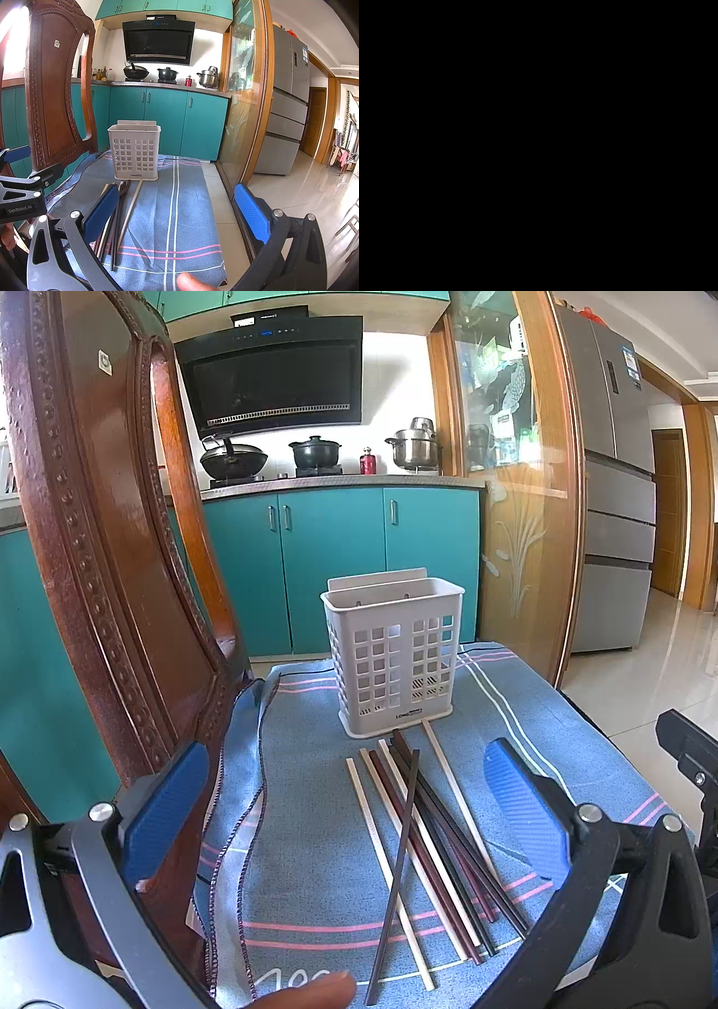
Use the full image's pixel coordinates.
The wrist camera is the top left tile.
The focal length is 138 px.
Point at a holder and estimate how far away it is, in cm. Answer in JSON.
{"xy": [134, 150], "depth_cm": 36.2}
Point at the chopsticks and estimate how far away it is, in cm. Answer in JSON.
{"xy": [129, 212], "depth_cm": 26.8}
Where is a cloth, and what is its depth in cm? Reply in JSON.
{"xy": [179, 213], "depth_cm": 28.6}
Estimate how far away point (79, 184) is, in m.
0.30
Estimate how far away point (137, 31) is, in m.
1.23
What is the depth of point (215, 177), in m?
1.29
